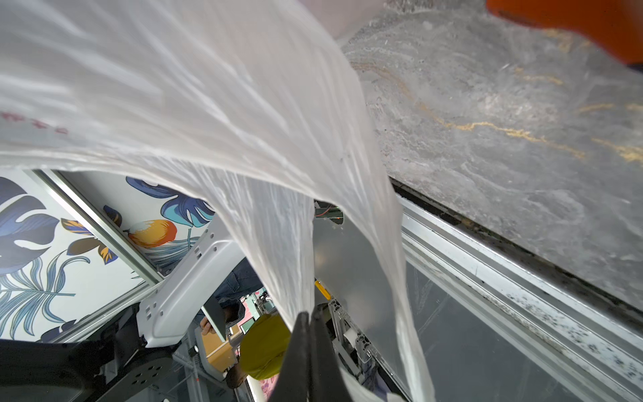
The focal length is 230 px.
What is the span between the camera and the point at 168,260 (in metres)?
0.615

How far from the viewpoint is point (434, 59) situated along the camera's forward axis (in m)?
0.156

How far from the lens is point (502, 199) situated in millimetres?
162

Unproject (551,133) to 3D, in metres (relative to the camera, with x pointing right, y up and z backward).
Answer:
(0.133, 0.033, -0.124)

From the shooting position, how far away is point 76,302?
0.528 metres

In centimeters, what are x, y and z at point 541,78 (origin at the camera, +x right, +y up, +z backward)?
(12.1, 5.8, -11.8)

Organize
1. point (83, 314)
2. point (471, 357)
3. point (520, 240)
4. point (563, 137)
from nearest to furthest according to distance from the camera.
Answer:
1. point (563, 137)
2. point (520, 240)
3. point (471, 357)
4. point (83, 314)

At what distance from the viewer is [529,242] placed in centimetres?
16.1

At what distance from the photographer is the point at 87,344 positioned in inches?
11.53

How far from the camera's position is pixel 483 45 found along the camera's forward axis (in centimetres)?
13.1

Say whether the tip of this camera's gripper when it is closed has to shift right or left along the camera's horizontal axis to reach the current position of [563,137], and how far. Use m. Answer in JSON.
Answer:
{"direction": "right", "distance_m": 0.136}

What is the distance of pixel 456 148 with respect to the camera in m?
0.172

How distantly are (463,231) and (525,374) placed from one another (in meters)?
0.143

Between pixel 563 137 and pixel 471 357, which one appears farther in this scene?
pixel 471 357

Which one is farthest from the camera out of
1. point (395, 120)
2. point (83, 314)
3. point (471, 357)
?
point (83, 314)

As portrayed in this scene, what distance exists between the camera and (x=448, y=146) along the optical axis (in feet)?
0.580

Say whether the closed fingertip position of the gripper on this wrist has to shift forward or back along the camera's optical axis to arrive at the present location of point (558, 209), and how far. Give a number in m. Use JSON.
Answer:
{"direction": "forward", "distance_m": 0.043}

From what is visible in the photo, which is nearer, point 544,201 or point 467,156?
point 544,201

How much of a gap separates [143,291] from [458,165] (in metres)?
0.742

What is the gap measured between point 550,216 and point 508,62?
3.70 inches

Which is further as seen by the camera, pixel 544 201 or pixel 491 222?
pixel 491 222

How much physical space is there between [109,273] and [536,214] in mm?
763

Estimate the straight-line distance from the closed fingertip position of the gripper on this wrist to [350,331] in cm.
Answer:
69.6

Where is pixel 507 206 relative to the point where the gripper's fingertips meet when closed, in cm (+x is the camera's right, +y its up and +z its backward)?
(14.0, 4.4, -6.6)

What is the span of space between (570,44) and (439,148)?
0.279ft

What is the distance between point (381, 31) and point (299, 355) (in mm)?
207

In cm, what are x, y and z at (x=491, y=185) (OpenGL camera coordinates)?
(13.1, 0.8, -16.4)
